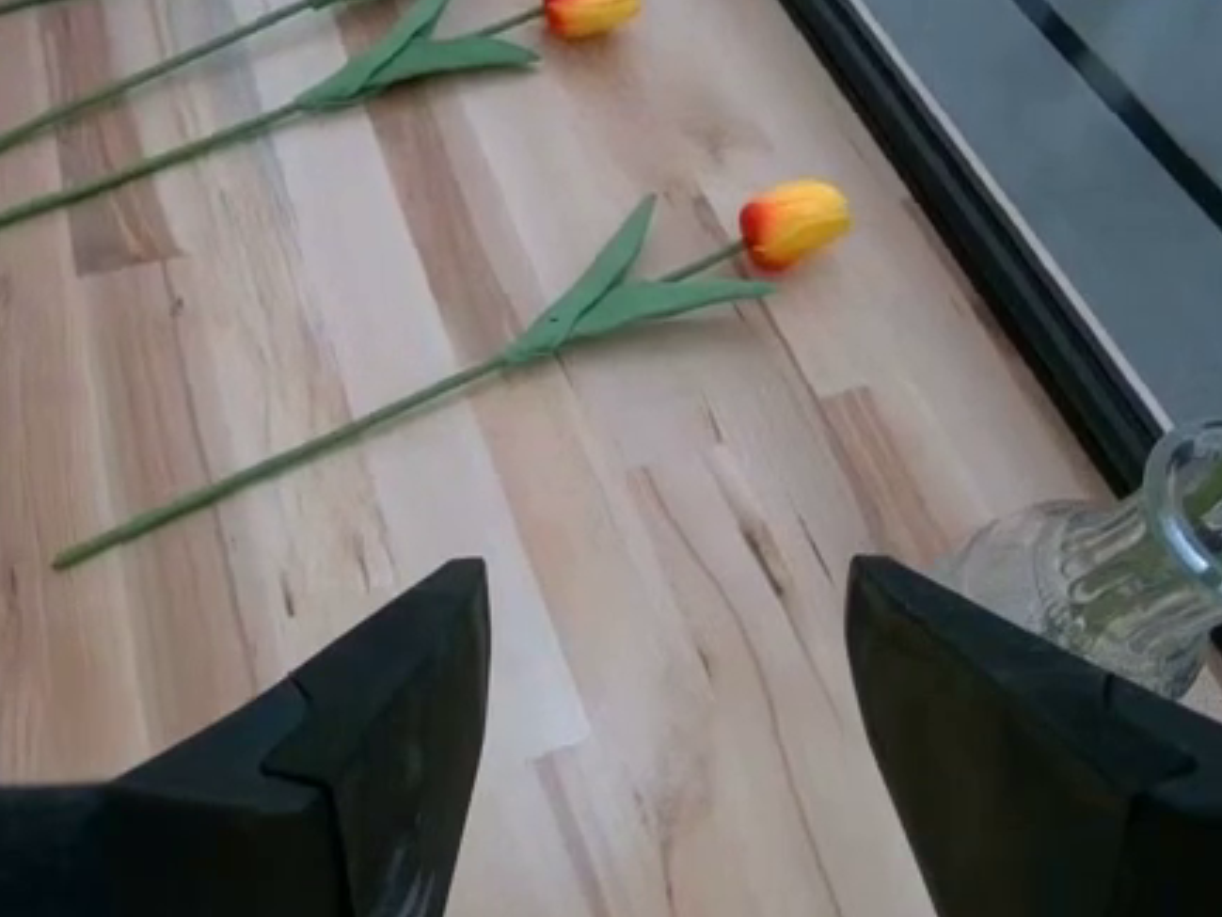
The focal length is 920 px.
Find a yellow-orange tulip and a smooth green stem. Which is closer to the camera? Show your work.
Yellow-orange tulip: at (794, 218), depth ≈ 37.2 cm
Smooth green stem: at (280, 464), depth ≈ 32.9 cm
Compare the depths: 32.9 < 37.2
Answer: smooth green stem
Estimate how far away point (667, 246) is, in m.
0.394
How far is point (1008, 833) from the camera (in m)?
0.073
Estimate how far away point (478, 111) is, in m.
0.422
